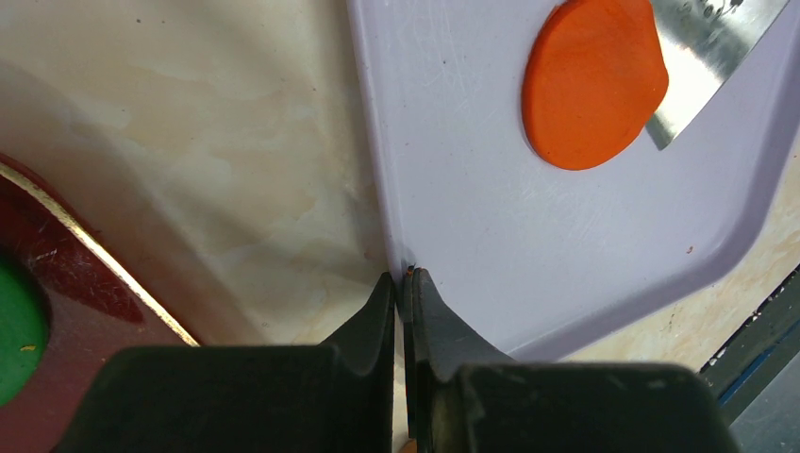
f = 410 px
- so is the orange dough blob more than 7 cm from the fingertips in a straight line or what?
1) No
2) Yes
- 2) Yes
- The orange dough blob is the goal; which way does the green disc move relative to the camera: farther or closer?
1) closer
2) farther
- 2) farther
- To bring the green disc into line with the stationary gripper, toward which side of the picture should it be moved?
1) right
2) left
- 1) right
